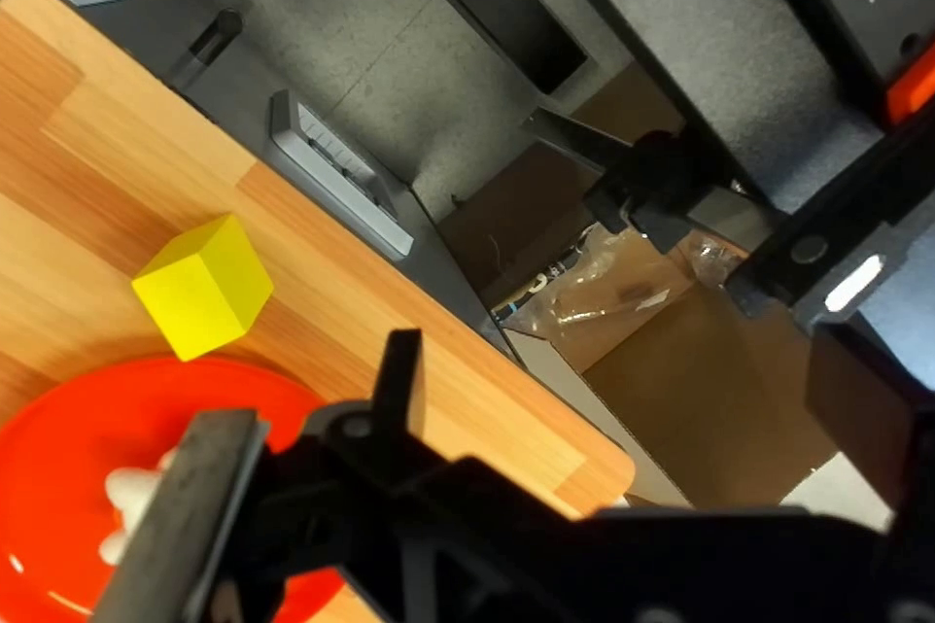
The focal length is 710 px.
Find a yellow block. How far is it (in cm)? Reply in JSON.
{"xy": [202, 289], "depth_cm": 28.6}
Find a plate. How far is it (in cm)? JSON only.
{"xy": [52, 448], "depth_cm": 32.7}
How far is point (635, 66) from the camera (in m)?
0.896
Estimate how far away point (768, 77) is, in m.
0.211
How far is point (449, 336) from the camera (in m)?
0.369
